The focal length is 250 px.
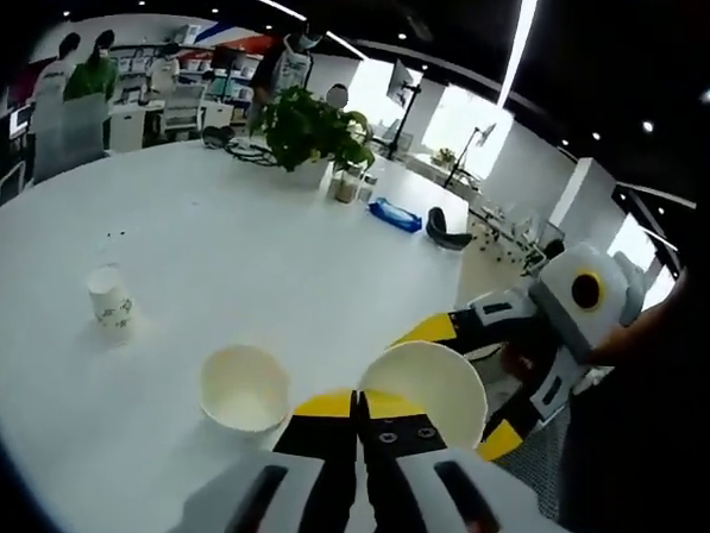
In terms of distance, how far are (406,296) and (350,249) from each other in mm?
164

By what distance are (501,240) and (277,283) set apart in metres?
4.53

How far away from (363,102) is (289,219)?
18.700 ft

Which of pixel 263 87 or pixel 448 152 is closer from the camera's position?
pixel 263 87

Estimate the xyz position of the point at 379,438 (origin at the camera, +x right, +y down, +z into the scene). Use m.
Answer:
(0.008, 0.056, 0.068)

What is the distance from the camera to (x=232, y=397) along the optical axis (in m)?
0.16

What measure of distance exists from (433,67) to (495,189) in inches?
122.03

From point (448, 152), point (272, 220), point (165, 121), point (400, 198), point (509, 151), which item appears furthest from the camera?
point (509, 151)

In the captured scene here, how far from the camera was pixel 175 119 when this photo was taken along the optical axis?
1.80 m

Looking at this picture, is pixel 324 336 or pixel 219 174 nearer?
pixel 324 336

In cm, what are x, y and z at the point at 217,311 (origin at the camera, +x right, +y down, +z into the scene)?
(-19.1, 6.1, 30.7)

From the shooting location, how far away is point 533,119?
11.999 feet

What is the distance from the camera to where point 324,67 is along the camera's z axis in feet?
16.13

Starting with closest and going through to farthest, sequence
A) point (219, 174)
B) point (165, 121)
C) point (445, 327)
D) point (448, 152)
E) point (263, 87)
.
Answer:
1. point (445, 327)
2. point (219, 174)
3. point (263, 87)
4. point (165, 121)
5. point (448, 152)

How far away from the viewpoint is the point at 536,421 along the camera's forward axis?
0.334 feet

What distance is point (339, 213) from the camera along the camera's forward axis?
691 millimetres

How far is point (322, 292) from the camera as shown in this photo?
16.48 inches

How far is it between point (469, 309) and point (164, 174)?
80.3cm

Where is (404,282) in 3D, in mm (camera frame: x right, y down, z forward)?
(107, 34, 531)

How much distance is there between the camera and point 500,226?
3.62 metres

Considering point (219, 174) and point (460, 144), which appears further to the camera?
point (460, 144)

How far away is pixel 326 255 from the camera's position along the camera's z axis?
0.51m

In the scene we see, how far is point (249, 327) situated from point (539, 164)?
19.429ft
